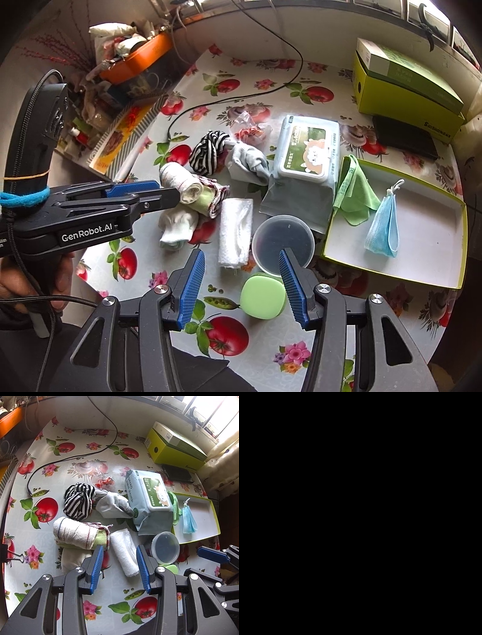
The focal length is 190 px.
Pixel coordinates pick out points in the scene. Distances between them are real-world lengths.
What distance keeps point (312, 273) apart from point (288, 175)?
0.15 meters

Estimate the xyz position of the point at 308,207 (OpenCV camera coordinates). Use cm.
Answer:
(8.7, 0.3, 22.6)

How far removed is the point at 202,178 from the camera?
29.7 cm

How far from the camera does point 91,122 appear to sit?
0.49 metres

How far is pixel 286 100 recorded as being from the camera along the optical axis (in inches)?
14.21

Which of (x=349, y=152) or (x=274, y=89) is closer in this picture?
(x=349, y=152)

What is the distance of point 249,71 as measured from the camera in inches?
17.67

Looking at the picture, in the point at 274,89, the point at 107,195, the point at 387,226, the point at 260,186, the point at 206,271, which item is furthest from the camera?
the point at 274,89

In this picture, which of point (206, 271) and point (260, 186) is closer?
point (206, 271)

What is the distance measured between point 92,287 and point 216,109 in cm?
53.4

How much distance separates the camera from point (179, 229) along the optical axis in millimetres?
276

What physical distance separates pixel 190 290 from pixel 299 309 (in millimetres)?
55

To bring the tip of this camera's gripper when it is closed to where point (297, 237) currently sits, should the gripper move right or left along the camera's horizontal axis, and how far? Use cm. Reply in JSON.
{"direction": "right", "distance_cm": 6.2}

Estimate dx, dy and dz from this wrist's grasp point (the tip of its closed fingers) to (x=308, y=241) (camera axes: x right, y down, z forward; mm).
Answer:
(73, 4, 63)

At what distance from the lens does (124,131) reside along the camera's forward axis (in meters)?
0.53

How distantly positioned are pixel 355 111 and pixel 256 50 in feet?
1.15

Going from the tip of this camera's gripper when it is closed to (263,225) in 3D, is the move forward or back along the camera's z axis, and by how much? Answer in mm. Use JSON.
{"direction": "forward", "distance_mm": 83}

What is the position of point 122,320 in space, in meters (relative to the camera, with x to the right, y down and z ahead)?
(-0.054, 0.052, 0.059)

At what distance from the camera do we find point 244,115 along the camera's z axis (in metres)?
0.33

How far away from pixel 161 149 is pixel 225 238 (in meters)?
0.29

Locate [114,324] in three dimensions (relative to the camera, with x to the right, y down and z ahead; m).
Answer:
(-0.051, 0.049, 0.051)

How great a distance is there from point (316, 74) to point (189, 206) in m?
0.46

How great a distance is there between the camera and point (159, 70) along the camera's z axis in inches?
19.03

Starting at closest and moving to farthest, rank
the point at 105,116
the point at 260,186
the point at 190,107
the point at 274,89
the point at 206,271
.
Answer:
the point at 206,271
the point at 260,186
the point at 274,89
the point at 190,107
the point at 105,116

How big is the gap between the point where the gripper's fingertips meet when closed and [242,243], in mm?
122

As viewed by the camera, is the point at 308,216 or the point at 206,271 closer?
the point at 308,216

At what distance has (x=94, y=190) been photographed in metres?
0.14
